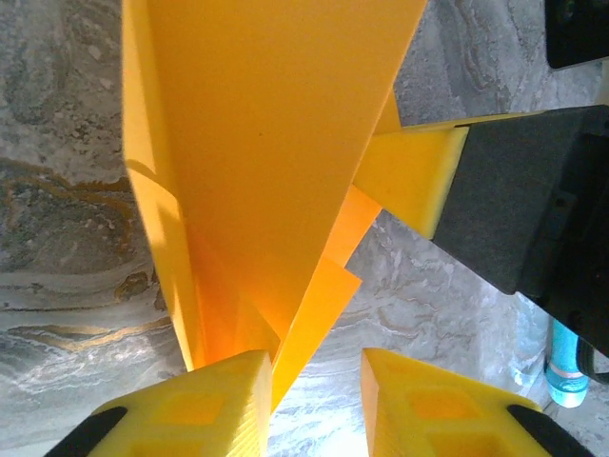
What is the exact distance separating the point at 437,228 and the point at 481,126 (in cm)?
3.2

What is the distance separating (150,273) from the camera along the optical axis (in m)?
0.108

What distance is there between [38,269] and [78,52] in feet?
0.170

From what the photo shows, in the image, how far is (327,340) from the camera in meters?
0.169

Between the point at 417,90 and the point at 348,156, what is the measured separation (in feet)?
0.372

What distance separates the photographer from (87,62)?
86mm

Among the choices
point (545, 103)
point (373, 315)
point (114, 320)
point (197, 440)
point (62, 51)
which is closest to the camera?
point (197, 440)

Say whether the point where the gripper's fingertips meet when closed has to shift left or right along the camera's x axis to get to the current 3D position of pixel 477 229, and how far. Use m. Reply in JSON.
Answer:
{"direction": "right", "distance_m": 0.050}

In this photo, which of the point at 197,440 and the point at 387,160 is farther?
the point at 387,160

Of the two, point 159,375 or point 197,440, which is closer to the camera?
point 197,440

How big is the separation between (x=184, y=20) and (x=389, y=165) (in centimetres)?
7.1

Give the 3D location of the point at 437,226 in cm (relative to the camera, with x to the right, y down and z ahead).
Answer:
(3.9, -0.1, 11.5)

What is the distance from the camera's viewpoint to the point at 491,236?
0.114 metres

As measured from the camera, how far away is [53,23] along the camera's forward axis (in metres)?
0.080

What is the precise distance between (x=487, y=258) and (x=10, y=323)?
0.428 ft

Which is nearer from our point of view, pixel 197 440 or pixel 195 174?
pixel 197 440

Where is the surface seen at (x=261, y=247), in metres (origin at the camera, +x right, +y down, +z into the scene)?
(-0.011, 0.004, 0.089)

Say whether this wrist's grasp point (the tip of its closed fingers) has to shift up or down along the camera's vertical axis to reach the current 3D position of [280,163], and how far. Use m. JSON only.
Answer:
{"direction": "up", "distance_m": 0.049}

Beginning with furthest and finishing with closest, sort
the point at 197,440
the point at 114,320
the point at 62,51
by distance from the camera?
the point at 114,320 → the point at 62,51 → the point at 197,440

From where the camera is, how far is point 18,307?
88mm

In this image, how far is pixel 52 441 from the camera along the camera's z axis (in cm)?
10.0

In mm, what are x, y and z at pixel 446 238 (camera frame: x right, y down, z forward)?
(43, 3, 115)

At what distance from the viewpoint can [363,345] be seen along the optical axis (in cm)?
19.0

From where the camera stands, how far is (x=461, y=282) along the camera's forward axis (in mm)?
251

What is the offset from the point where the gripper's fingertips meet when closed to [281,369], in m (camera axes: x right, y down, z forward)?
(-0.012, 0.017, 0.044)

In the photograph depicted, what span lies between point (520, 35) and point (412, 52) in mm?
115

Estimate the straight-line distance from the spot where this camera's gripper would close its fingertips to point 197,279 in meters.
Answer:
0.041
